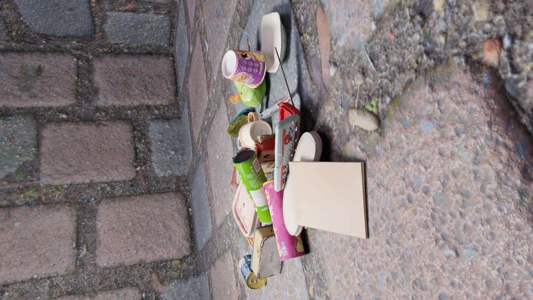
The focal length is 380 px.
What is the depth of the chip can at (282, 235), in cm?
102.9
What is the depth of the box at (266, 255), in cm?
117.5
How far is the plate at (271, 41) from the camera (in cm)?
109.5
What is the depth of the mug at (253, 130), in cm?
123.4
